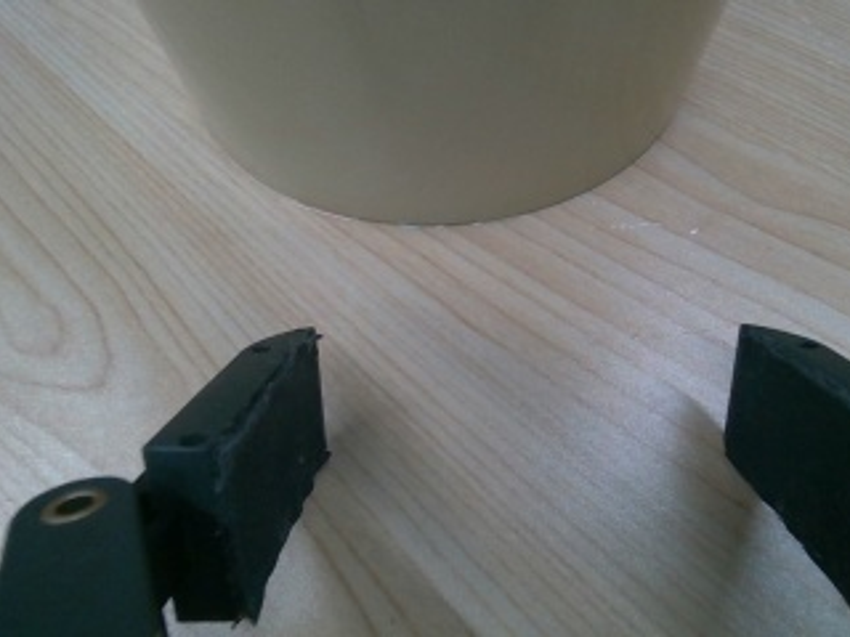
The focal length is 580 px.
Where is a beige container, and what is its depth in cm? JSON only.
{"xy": [415, 112], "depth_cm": 10.1}
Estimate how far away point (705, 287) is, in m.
0.119
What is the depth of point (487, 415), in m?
0.106
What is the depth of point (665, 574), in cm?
9.2
